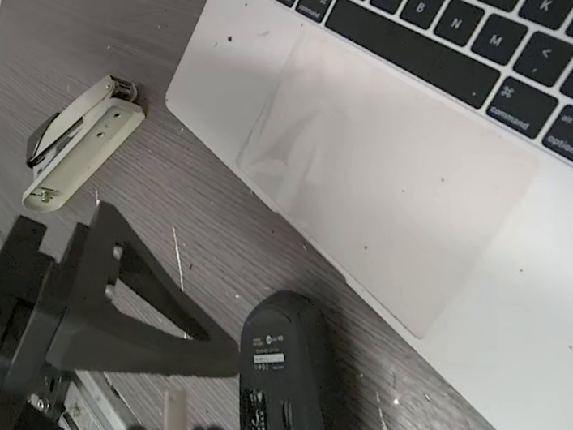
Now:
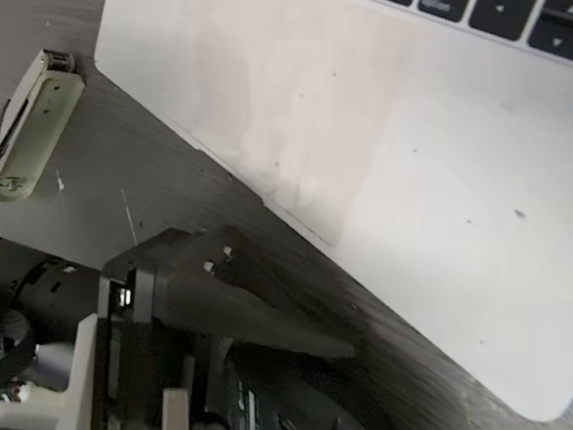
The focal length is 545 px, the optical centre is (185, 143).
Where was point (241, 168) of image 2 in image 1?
[322, 241]
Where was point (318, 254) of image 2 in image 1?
[397, 340]
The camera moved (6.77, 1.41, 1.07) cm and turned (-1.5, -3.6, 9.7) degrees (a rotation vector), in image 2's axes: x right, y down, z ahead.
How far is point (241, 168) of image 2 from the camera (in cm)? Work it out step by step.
Same point in image 1: (322, 241)
Lens distortion: small, but non-square pixels can throw off triangulation
Estimated depth: about 26.4 cm
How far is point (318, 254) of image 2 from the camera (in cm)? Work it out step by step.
Same point in image 1: (397, 340)
Lens distortion: small, but non-square pixels can throw off triangulation
Estimated depth: about 23.1 cm
